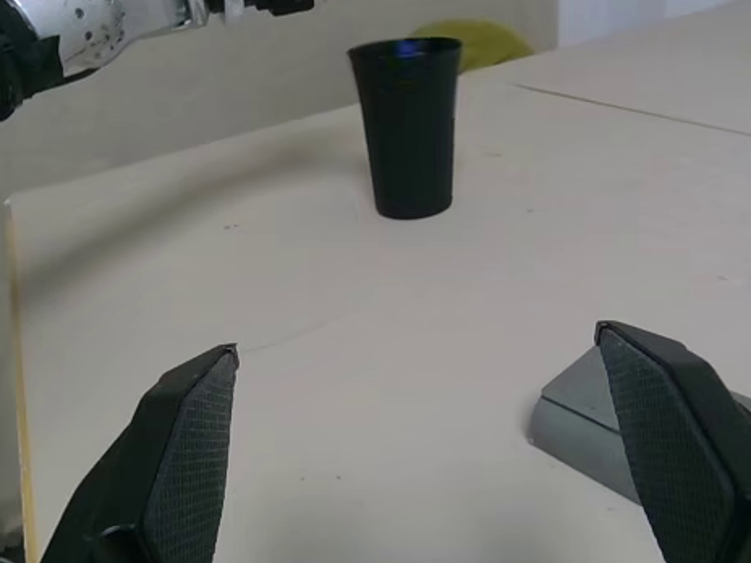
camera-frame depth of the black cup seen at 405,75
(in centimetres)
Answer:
44.1 centimetres
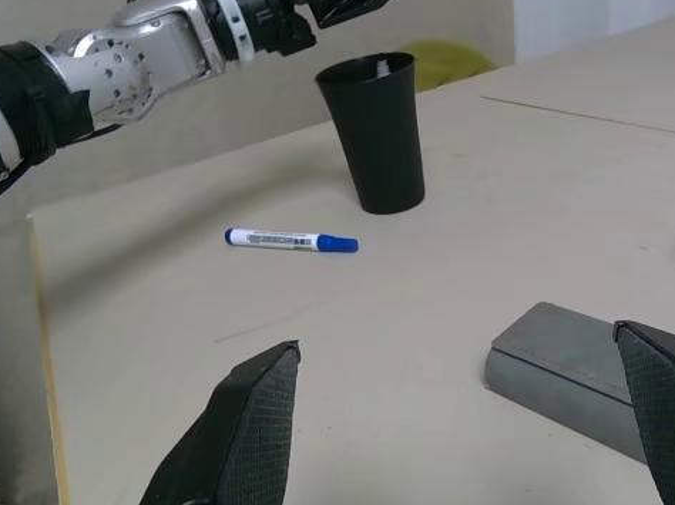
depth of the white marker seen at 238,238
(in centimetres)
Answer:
50.2 centimetres
